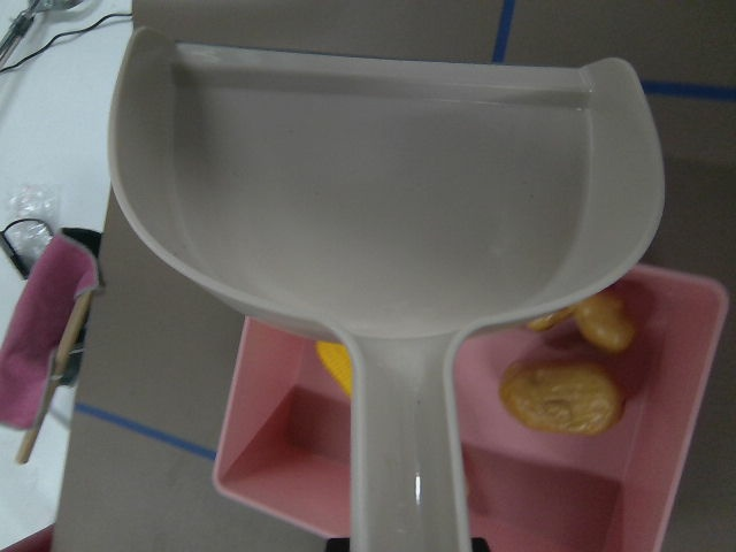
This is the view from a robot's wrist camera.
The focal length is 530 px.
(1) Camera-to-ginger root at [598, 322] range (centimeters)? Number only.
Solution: 40.1
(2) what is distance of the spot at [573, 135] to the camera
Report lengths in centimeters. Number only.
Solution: 24.8
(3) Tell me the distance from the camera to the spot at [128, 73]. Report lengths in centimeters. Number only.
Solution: 21.7
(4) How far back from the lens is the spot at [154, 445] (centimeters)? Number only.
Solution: 59.1
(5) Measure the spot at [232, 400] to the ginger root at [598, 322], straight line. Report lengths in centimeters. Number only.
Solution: 29.1
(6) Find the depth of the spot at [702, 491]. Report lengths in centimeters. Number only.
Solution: 40.9
